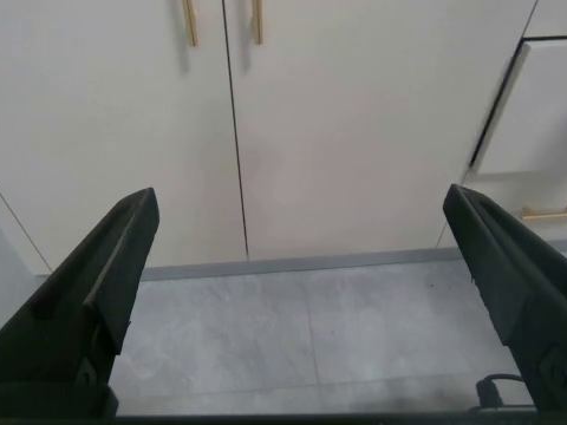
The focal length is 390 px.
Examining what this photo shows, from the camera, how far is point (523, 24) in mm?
540

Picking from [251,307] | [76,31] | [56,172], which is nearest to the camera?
[76,31]

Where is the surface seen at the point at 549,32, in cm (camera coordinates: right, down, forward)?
(38.2, -25.8, 55.3)

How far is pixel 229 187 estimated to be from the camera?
690 millimetres

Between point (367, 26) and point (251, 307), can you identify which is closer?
point (367, 26)

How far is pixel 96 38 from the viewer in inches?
19.30

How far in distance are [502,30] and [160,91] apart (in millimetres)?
493

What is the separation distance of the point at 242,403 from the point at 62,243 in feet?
1.544

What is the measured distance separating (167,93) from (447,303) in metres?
0.751

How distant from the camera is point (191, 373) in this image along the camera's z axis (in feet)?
2.571

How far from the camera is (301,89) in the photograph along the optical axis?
0.572m

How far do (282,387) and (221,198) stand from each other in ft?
1.302

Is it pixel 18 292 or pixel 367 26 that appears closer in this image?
pixel 367 26

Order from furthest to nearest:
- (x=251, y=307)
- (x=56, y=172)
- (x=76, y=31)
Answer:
(x=251, y=307) > (x=56, y=172) > (x=76, y=31)

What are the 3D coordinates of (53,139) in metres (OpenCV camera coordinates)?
(-0.354, -0.112, 0.582)

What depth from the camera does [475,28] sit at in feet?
1.761

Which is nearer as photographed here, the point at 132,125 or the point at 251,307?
the point at 132,125

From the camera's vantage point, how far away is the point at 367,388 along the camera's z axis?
30.06 inches

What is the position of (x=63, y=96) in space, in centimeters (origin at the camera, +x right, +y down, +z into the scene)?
(-31.3, -16.6, 53.8)

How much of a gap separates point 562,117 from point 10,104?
87.9 cm

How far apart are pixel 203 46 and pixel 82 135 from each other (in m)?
0.238

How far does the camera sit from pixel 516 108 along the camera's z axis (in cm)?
63.8

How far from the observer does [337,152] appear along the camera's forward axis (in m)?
0.661
